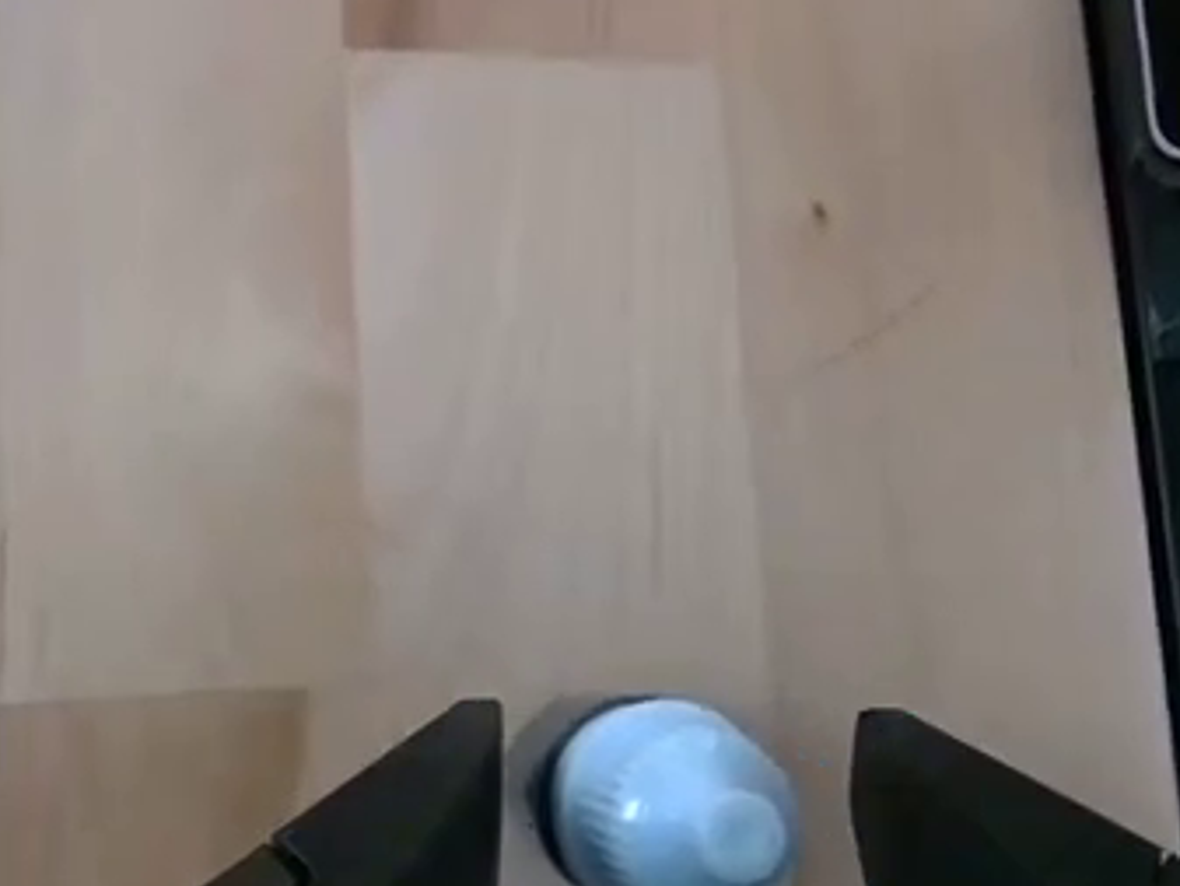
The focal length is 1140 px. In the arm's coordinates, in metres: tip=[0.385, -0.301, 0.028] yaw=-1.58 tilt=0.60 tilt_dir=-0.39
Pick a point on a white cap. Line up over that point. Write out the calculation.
White cap: pixel (670, 796)
Spot straight below the gripper: (701, 765)
Error right in the image ≈ -0.004 m
Error up in the image ≈ -0.003 m
Image right, in the arm's axes = (cos(yaw), sin(yaw)) = (cos(-1.58), sin(-1.58)) = (-0.009, -1.000)
Image up, in the arm's axes = (-sin(yaw), cos(yaw)) = (1.000, -0.009)
Move = error right × image right + error up × image up = -0.004 × (-0.009, -1.000) + (-0.003) × (1.000, -0.009) = (-0.003, 0.004) m
Goal = tip + move = (0.385, -0.301) + (-0.003, 0.004) = (0.382, -0.297) m
Length of the move = √((-0.003)² + 0.004²) = 0.005 m
Lined up already (within 0.02 m)? 0.005 < 0.02, so yes
